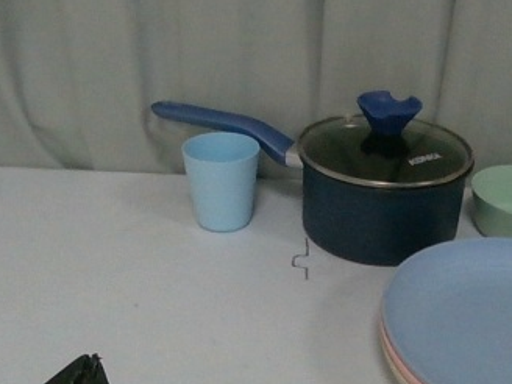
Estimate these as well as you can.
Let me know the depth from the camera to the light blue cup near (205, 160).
The camera is 64.2 cm from the light blue cup near (205, 160).

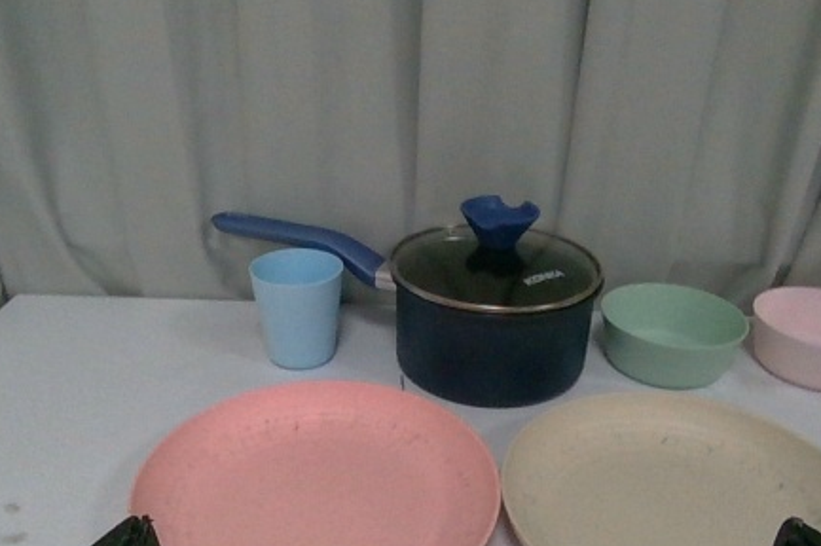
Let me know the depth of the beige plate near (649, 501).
The camera is 48.6 cm from the beige plate near (649, 501).

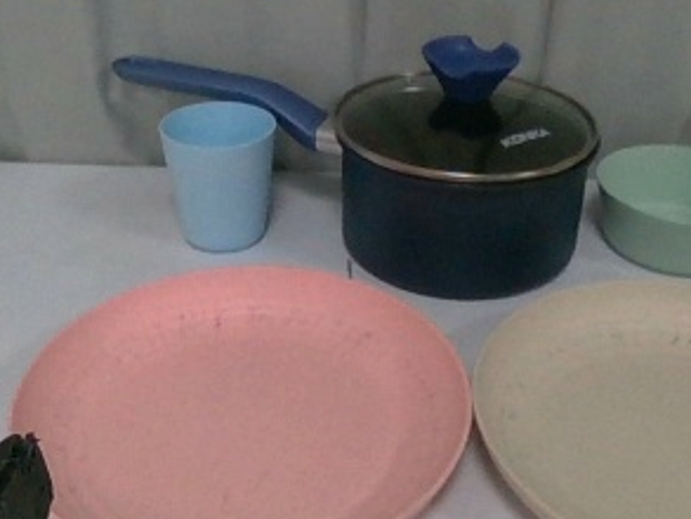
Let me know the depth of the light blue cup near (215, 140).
The camera is 65.0 cm from the light blue cup near (215, 140).

